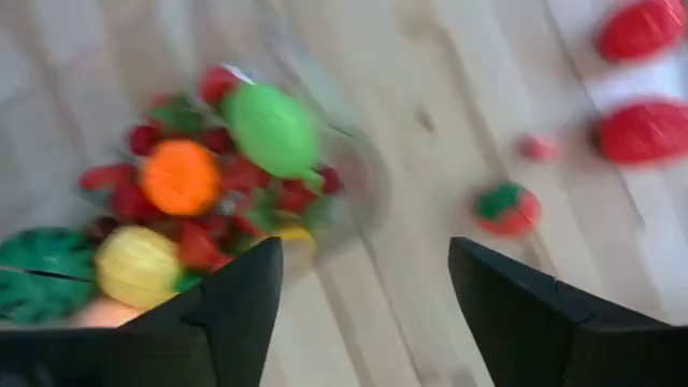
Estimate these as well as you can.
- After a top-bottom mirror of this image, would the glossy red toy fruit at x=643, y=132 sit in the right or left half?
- Right
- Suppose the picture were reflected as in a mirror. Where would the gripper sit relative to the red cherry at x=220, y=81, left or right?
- Left
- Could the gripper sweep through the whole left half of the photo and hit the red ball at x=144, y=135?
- Yes
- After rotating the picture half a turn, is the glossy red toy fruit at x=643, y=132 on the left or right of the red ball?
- Left
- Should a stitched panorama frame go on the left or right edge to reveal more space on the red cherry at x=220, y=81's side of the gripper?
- Left
